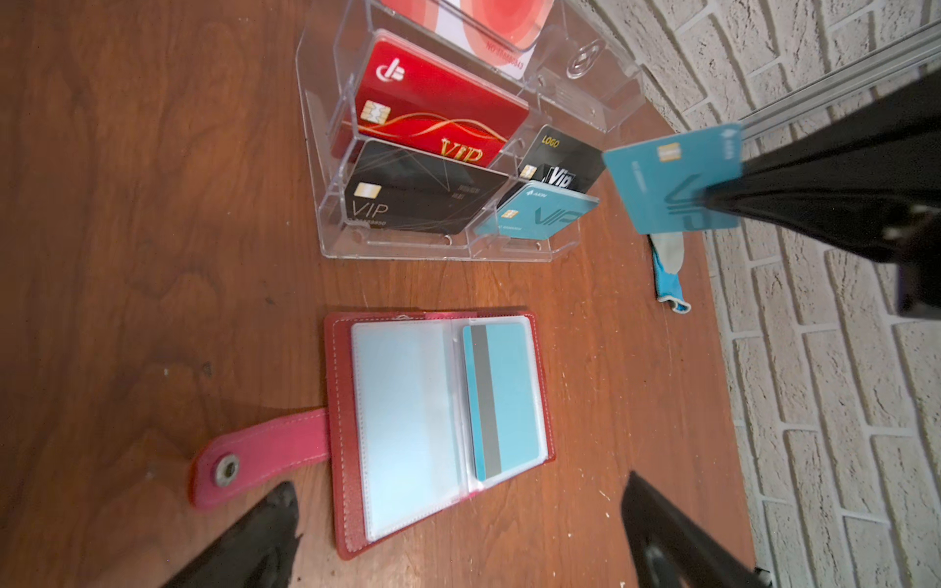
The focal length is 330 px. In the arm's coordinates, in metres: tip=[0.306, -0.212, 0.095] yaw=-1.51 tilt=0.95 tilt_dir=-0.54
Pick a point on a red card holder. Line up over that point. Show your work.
Red card holder: at (339, 407)
Where the gripper would land: (356, 463)
Gap right in the image ≈ -0.010 m
Gap up in the image ≈ 0.023 m
Image right, in the arm's axes = (cos(yaw), sin(yaw)) = (cos(-1.51), sin(-1.51)) = (0.061, -0.998)
Image up, in the arm's axes = (-sin(yaw), cos(yaw)) = (0.998, 0.061)
Move = gap right × image right + gap up × image up = -0.010 × (0.061, -0.998) + 0.023 × (0.998, 0.061) = (0.022, 0.011) m
Goal = tip + move = (0.306, -0.212) + (0.022, 0.011) = (0.328, -0.201) m
Distance to move = √(0.022² + 0.011²) = 0.025 m
Lined up before moving (within 0.02 m)? 0.025 ≥ 0.02, so no
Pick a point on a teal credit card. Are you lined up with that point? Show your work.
Teal credit card: at (509, 403)
Where the gripper would land: (356, 463)
Gap right in the image ≈ 0.100 m
Gap up in the image ≈ 0.025 m
Image right, in the arm's axes = (cos(yaw), sin(yaw)) = (cos(-1.51), sin(-1.51)) = (0.061, -0.998)
Image up, in the arm's axes = (-sin(yaw), cos(yaw)) = (0.998, 0.061)
Move = gap right × image right + gap up × image up = 0.100 × (0.061, -0.998) + 0.025 × (0.998, 0.061) = (0.031, -0.098) m
Goal = tip + move = (0.306, -0.212) + (0.031, -0.098) = (0.337, -0.310) m
Distance to move = √(0.031² + (-0.098)²) = 0.103 m
Lined up (within 0.02 m)? 0.103 ≥ 0.02, so no
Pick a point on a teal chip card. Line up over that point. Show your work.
Teal chip card: at (667, 178)
Where the gripper would land: (356, 463)
Gap right in the image ≈ 0.115 m
Gap up in the image ≈ 0.130 m
Image right, in the arm's axes = (cos(yaw), sin(yaw)) = (cos(-1.51), sin(-1.51)) = (0.061, -0.998)
Image up, in the arm's axes = (-sin(yaw), cos(yaw)) = (0.998, 0.061)
Move = gap right × image right + gap up × image up = 0.115 × (0.061, -0.998) + 0.130 × (0.998, 0.061) = (0.137, -0.107) m
Goal = tip + move = (0.306, -0.212) + (0.137, -0.107) = (0.443, -0.319) m
Distance to move = √(0.137² + (-0.107)²) = 0.174 m
Lined up before moving (within 0.02 m)? 0.174 ≥ 0.02, so no
